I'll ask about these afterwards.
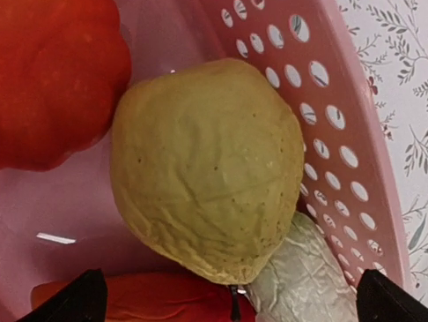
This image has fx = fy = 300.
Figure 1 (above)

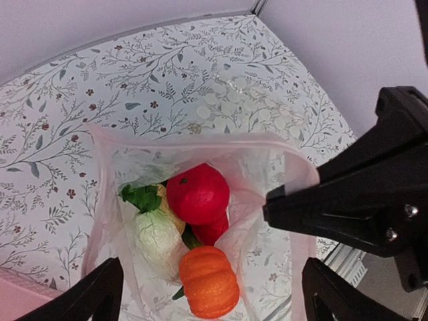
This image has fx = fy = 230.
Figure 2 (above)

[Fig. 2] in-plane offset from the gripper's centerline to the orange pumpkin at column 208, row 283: Left: 0.3 cm / down: 10.1 cm.
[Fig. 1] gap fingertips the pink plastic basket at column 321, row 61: 7.9 cm.
